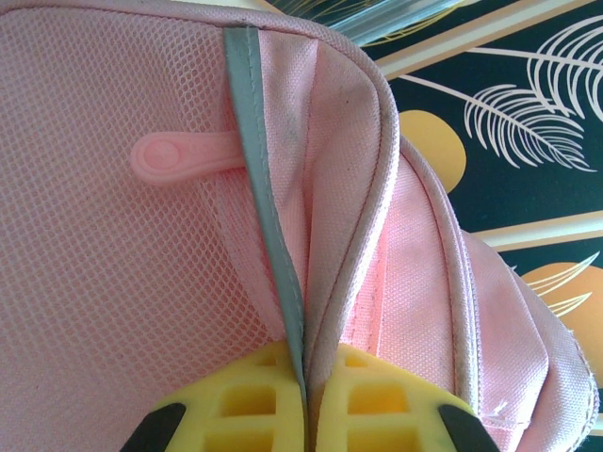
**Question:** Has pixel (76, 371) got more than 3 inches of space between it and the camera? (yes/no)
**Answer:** yes

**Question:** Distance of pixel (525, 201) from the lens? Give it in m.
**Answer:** 0.631 metres from the camera.

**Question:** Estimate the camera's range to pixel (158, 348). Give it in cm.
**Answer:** Close to 10.7 centimetres.

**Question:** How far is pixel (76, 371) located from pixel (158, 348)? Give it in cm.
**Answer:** About 2.4 centimetres, straight-line.

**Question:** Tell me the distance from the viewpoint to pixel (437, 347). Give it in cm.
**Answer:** 10.8 centimetres, roughly.

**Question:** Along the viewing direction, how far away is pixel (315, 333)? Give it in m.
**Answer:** About 0.076 metres from the camera.

